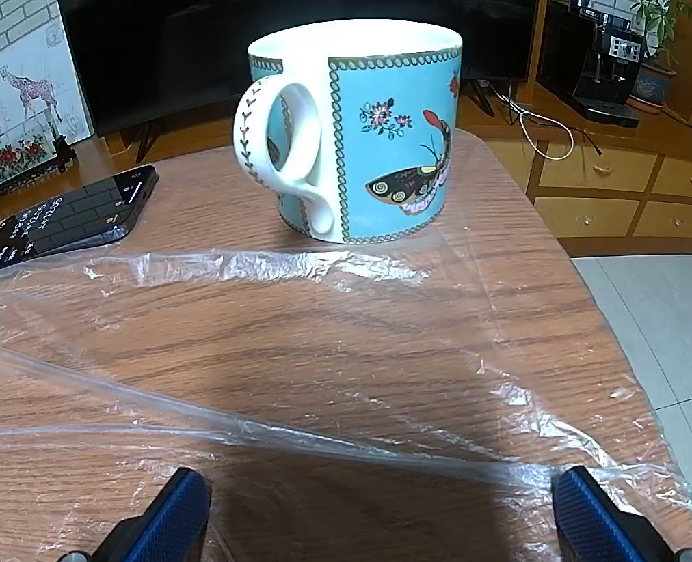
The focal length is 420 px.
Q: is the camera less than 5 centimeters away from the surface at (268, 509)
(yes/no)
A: No.
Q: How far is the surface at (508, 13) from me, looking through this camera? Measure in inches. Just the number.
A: 35.5
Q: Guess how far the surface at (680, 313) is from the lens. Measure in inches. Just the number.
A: 43.8
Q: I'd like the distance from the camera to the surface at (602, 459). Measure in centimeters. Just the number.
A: 10.1
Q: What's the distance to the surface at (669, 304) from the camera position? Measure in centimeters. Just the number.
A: 114.5
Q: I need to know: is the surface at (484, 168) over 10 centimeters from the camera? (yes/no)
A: Yes.
